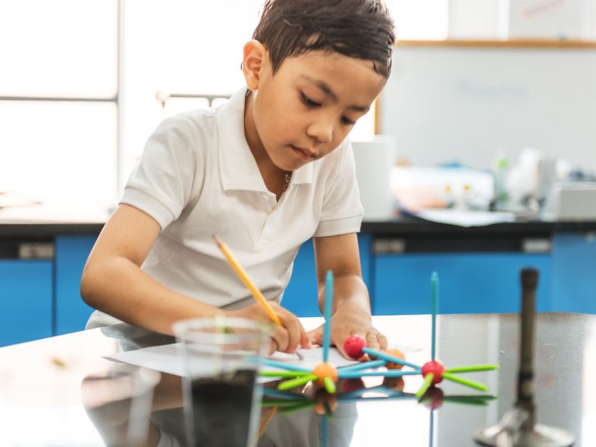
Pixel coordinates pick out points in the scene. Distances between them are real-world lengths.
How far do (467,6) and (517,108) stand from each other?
49 cm

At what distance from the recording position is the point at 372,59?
1.06 metres

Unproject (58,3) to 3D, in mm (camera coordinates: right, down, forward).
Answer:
(-1012, -932, 3358)

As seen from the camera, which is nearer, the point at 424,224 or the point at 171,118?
the point at 171,118

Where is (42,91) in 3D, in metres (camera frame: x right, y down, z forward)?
(-1.08, -0.56, 3.37)

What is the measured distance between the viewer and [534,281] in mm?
624

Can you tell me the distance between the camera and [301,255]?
2.32 metres

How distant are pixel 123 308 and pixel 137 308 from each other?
0.02 meters

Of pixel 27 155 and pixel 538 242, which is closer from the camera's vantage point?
pixel 538 242

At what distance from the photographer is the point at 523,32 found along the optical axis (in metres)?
3.46

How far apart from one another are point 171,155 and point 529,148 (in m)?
2.63

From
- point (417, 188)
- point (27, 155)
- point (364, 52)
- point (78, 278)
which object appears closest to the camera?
point (364, 52)

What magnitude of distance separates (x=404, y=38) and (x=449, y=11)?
0.24 meters

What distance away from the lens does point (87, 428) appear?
2.15 ft

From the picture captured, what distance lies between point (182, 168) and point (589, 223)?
1.70 m

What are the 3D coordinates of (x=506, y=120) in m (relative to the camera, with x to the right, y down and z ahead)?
(0.92, -0.45, 3.48)

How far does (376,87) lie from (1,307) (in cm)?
146

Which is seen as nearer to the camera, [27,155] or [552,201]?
[552,201]

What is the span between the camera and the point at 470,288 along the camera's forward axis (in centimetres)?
246

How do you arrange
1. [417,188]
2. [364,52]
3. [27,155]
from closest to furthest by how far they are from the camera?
[364,52] → [417,188] → [27,155]

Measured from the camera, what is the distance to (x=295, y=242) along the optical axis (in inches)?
50.9

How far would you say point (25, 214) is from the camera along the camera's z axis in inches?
91.5

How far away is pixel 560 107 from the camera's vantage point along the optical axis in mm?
3522
